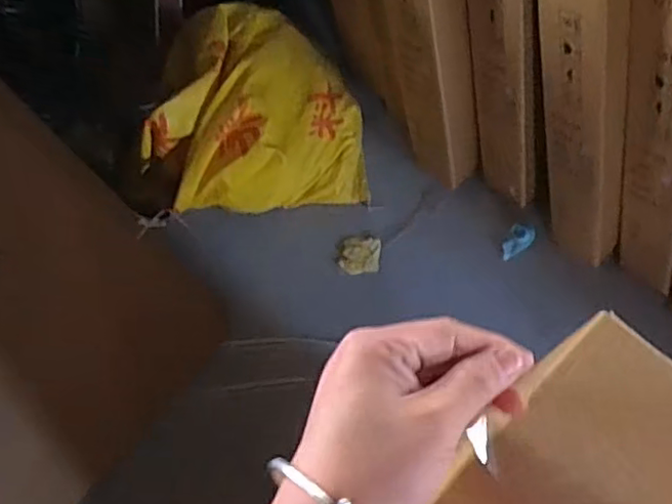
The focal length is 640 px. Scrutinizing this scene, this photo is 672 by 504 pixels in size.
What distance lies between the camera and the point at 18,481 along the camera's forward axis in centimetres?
109.2

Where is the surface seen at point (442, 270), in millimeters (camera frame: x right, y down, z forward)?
(216, 39, 1298)

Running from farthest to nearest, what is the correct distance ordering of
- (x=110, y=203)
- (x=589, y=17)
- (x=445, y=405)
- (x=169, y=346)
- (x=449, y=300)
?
(x=449, y=300) > (x=169, y=346) > (x=110, y=203) > (x=589, y=17) > (x=445, y=405)

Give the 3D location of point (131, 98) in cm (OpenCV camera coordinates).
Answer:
(-40.8, -30.5, 128.7)

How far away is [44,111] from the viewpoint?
1.16 meters

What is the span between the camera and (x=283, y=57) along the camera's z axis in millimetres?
1231

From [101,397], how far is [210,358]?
0.700 ft

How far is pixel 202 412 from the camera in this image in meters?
1.25

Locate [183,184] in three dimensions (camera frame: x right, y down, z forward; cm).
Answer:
(-28.1, -12.3, 118.4)

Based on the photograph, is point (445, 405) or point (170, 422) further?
point (170, 422)

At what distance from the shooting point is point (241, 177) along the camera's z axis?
118.0 cm

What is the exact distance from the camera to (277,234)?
4.179 feet

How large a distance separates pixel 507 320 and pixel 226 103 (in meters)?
0.69

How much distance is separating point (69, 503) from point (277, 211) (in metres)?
0.66

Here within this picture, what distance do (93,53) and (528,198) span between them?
2.891 feet

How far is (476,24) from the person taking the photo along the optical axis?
1011 mm

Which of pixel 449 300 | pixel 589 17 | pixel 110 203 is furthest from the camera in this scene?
pixel 449 300

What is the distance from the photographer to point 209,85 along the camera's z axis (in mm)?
1166

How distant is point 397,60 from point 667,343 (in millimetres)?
744

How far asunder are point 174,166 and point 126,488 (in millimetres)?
604

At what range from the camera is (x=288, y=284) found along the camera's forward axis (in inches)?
50.20

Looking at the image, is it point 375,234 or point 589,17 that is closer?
point 589,17
